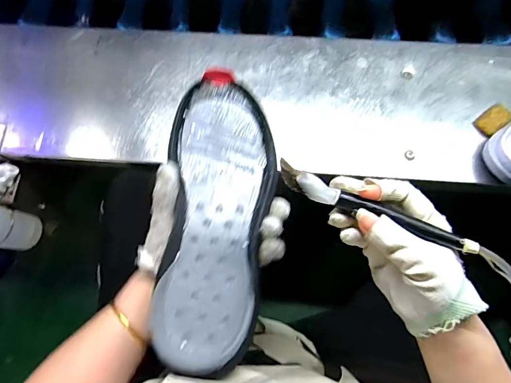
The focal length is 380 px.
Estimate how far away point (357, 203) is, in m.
0.289
